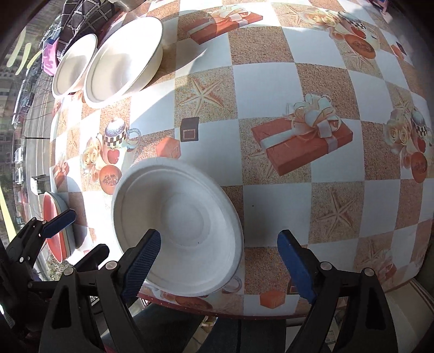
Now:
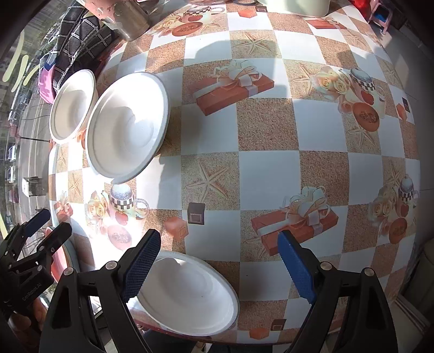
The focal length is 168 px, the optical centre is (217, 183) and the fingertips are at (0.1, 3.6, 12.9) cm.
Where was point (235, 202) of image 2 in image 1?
[232, 110]
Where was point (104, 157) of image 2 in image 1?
[100, 94]
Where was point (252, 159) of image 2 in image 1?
[247, 70]
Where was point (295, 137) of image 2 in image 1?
[289, 53]
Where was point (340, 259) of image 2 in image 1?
[364, 188]
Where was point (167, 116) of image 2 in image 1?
[162, 46]
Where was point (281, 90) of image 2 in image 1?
[270, 21]
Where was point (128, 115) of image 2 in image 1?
[126, 60]
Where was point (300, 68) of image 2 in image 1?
[287, 7]
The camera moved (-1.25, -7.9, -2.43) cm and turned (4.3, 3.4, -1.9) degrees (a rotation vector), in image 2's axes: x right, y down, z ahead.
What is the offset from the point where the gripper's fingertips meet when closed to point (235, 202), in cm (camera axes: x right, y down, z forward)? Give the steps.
In image 1: (232, 110)
Lens distortion: small
Without the rotation = (232, 110) rotated by (-4.3, -3.4, 1.9) degrees = (224, 125)
Shift in y = 125 - 202 = -77 px
Pixels from centre = 125 - 183 = -58 px
Depth = (focal length · move down - pixels from centre · move ahead) / shift = (168 · (-7.9) - (-58) · (-2.43)) / (-77) = (-1327.2 - 140.94) / (-77) = -1468.14 / (-77) = 19.1 cm
Right of the camera = (x - centre x) · depth / focal length = (235 - 217) · 19.1 / 168 = 2.0 cm
Down from the camera = (y - centre y) · depth / focal length = (202 - 183) · 19.1 / 168 = 2.2 cm
From the fingertips = (right, down, depth) - fingertips = (2.0, 2.2, 19.1) - (0.1, 3.6, 12.9) = (1.9, -1.4, 6.2) cm
Between the fingers? no
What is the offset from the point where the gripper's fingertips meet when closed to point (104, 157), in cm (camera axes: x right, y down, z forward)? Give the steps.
In image 1: (100, 94)
Lens distortion: too large to triangulate
Depth by eye ≈ 18.6 cm
Right of the camera ≈ -15.3 cm
Down from the camera ≈ -3.6 cm
From the fingertips = (right, down, depth) - fingertips = (-15.3, -3.6, 18.6) - (0.1, 3.6, 12.9) = (-15.4, -7.2, 5.7) cm
Between the fingers? no
